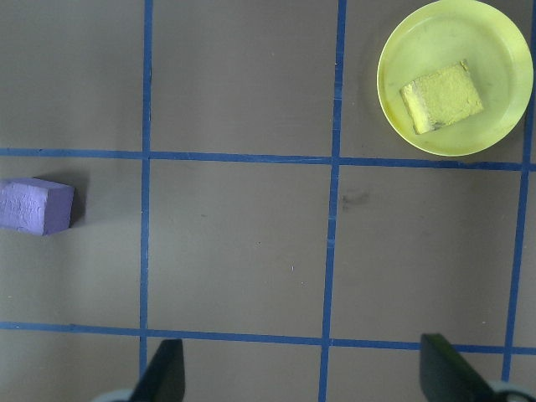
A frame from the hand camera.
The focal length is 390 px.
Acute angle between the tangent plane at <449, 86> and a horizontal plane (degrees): 4
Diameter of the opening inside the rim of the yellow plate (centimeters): 16.8
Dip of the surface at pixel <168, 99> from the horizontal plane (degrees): 0
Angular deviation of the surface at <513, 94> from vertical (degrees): 56
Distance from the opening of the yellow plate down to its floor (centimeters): 1.5
